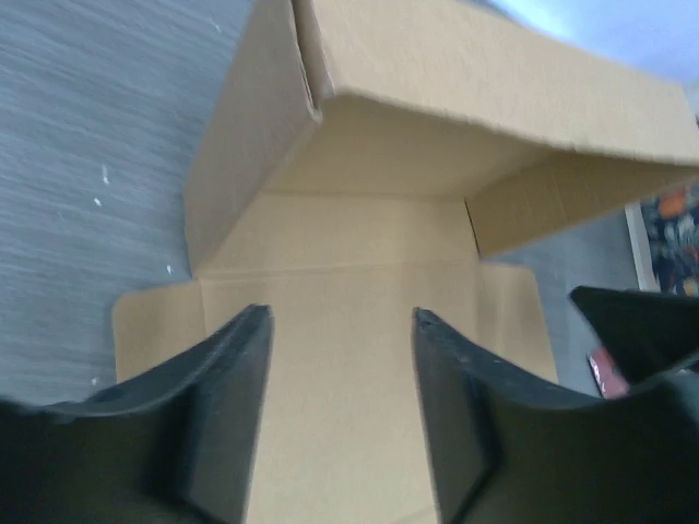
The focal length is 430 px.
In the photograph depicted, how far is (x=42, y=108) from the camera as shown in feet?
0.80

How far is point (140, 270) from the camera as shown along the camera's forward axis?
0.25 m

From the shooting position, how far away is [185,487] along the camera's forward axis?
7.1cm

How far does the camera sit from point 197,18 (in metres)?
0.31

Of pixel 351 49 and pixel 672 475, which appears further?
pixel 351 49

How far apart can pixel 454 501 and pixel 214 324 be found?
20.2 cm

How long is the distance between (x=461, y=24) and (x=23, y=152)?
0.24 m

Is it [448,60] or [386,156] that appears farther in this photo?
[386,156]

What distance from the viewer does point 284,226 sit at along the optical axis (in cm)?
30.4

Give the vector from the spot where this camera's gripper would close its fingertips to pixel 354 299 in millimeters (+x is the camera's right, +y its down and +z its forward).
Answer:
(6, 8, 170)

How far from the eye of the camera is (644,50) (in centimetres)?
59.7

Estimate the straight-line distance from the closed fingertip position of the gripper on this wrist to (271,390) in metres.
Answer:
0.15

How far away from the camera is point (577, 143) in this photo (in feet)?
0.57

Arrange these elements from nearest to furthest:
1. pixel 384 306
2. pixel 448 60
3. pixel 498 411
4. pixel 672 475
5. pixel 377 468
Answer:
1. pixel 672 475
2. pixel 498 411
3. pixel 448 60
4. pixel 377 468
5. pixel 384 306

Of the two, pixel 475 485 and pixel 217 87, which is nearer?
pixel 475 485

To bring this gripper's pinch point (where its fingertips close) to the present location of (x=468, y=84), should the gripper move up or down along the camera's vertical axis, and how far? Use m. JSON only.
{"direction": "up", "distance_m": 0.080}

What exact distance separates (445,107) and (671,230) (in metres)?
0.50

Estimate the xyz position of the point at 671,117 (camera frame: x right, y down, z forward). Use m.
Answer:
(0.176, -0.081, 0.233)

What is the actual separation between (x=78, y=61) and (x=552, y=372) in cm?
45.4

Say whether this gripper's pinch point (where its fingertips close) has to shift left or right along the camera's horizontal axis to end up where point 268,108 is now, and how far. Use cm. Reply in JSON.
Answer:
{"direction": "left", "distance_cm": 2.4}

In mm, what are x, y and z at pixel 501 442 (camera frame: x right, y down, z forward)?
(23, 28, 66)

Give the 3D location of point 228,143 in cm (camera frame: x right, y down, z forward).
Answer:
(-5.2, -5.1, 18.1)

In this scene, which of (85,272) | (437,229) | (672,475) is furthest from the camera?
(437,229)

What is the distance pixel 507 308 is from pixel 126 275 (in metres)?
0.32

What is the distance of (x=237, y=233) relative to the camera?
0.935ft

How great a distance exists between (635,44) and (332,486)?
680 mm

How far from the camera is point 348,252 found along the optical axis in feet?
1.07
